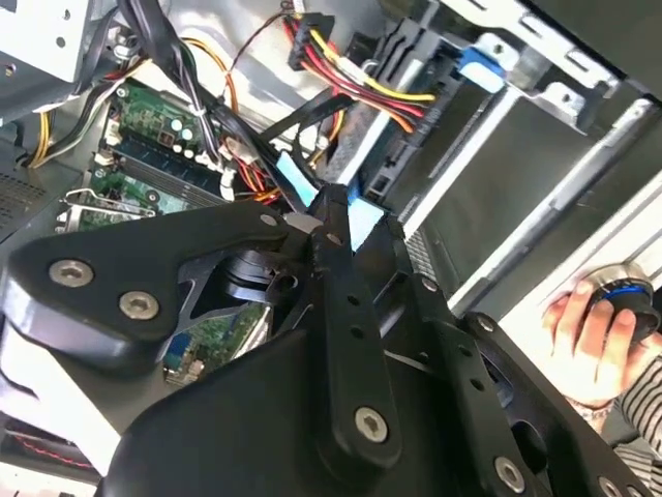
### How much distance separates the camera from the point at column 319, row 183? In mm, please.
Around 172 mm

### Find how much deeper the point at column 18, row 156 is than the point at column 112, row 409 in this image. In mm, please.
Around 258 mm

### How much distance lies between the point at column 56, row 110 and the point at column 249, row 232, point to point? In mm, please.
Around 302 mm

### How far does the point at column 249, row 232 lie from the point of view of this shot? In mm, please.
Around 100 mm

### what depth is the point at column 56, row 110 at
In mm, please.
Around 312 mm

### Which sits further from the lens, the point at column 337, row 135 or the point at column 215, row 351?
The point at column 215, row 351

